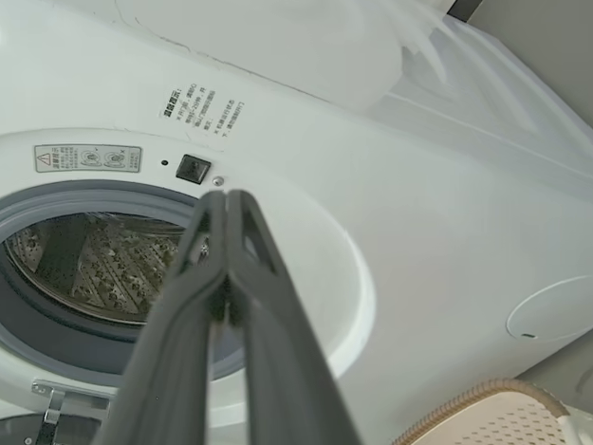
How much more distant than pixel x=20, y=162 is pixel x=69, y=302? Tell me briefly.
The difference in camera distance, pixel x=69, y=302 minus pixel x=20, y=162, is 28.3 centimetres.
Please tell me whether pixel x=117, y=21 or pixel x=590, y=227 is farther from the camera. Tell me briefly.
Of pixel x=117, y=21 and pixel x=590, y=227, the camera is farther from pixel x=590, y=227.
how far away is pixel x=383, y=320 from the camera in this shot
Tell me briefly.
The camera sees pixel x=383, y=320 at a depth of 48.8 centimetres.
